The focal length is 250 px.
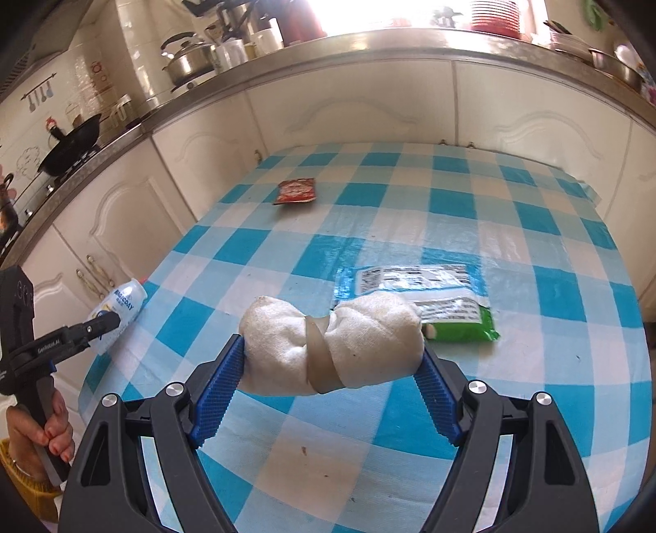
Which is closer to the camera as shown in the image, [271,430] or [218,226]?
[271,430]

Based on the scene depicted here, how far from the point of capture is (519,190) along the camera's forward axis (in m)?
0.258

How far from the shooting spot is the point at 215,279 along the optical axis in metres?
0.249

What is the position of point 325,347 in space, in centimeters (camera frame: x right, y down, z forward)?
(-0.2, 3.0, 9.9)

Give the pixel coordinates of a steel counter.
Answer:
[368,48]

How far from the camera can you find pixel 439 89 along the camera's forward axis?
0.308m

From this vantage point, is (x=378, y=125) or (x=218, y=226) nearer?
(x=218, y=226)

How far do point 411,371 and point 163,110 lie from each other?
763 mm

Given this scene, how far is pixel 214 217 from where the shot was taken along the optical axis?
0.347 m

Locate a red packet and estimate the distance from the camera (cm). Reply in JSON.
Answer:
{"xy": [296, 191], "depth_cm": 30.8}

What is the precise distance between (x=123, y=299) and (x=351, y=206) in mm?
283

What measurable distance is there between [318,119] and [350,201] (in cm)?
25.4

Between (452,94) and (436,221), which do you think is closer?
(436,221)

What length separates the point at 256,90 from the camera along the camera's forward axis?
40.4 centimetres

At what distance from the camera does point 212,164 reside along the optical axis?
0.596 meters

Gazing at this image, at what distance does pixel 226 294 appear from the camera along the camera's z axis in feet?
0.754

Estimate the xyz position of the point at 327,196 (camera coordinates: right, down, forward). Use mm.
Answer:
(-2, -96, 314)

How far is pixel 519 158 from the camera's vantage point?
1.062ft

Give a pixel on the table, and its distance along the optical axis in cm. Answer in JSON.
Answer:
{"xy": [410, 430], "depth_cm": 12.3}

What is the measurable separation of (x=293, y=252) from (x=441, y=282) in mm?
144
